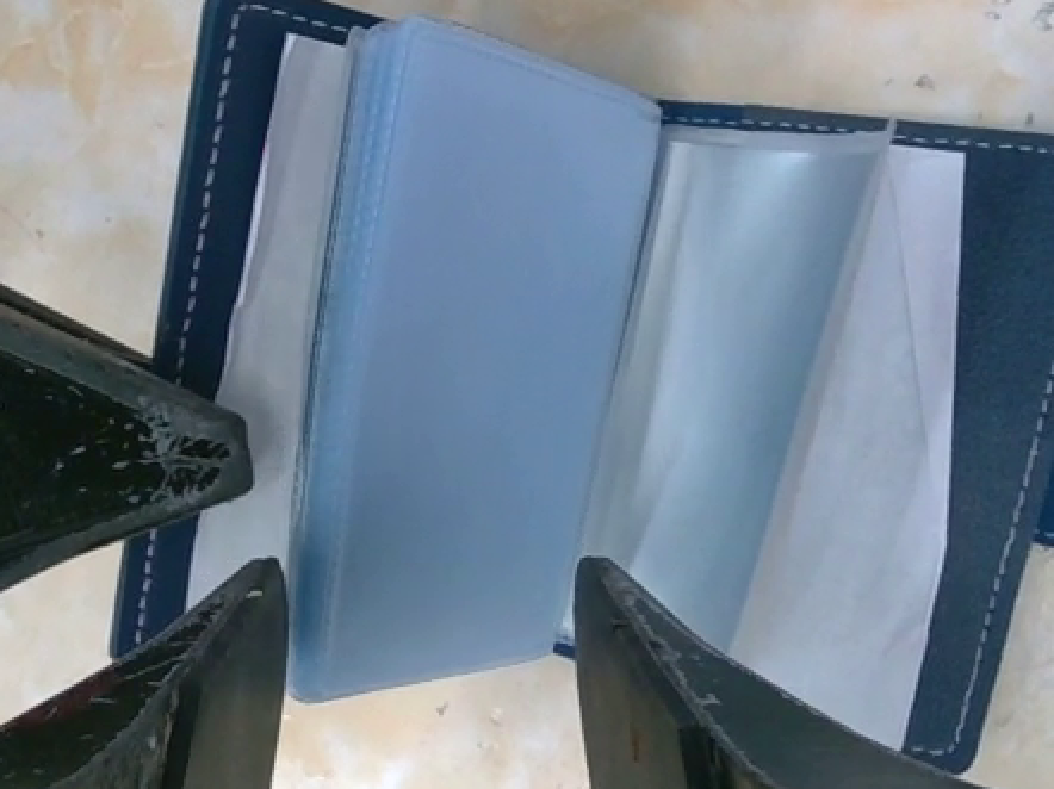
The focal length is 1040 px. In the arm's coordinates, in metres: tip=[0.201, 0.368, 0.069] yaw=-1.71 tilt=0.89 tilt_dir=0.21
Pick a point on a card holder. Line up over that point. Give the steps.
Card holder: pixel (1043, 179)
Where the gripper would land: (457, 567)
Gap right in the picture ~ 0.082 m
Gap up in the picture ~ 0.059 m
Picture right, in the arm's axes = (cos(yaw), sin(yaw)) = (cos(-1.71), sin(-1.71)) = (-0.139, -0.990)
Picture up, in the arm's axes = (-sin(yaw), cos(yaw)) = (0.990, -0.139)
Move = gap right * picture right + gap up * picture up = 0.082 * (-0.139, -0.990) + 0.059 * (0.990, -0.139) = (0.047, -0.089) m
New position = tip + move = (0.201, 0.368) + (0.047, -0.089) = (0.248, 0.279) m
Length of the move = sqrt(0.047**2 + (-0.089)**2) = 0.101 m
Already lined up (within 0.02 m)? 0.101 >= 0.02, so no
